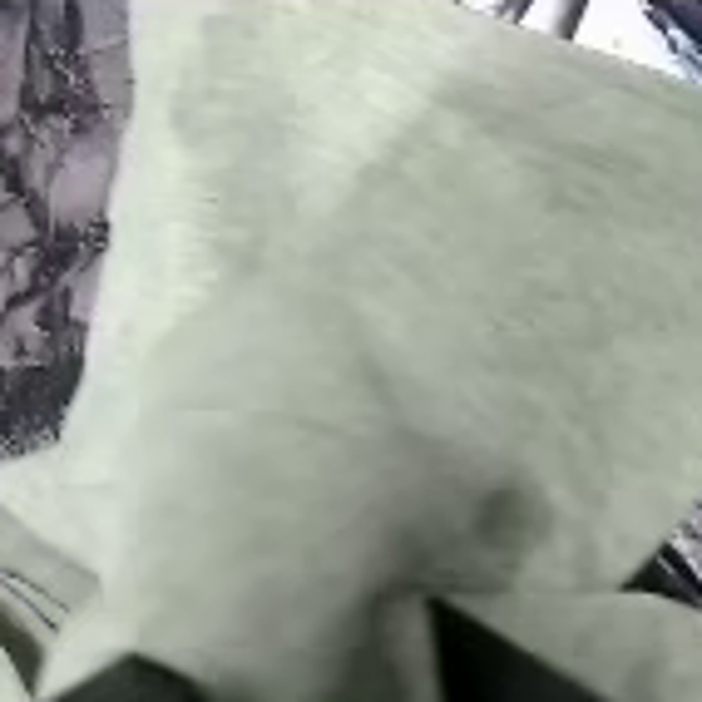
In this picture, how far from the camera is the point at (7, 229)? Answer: 36.1 centimeters
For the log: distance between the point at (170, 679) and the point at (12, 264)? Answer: 25.9 centimeters
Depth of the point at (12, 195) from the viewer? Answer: 35.7 centimeters
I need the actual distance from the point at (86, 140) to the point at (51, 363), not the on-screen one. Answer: 7.1 centimeters
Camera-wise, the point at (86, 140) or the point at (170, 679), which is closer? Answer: the point at (170, 679)
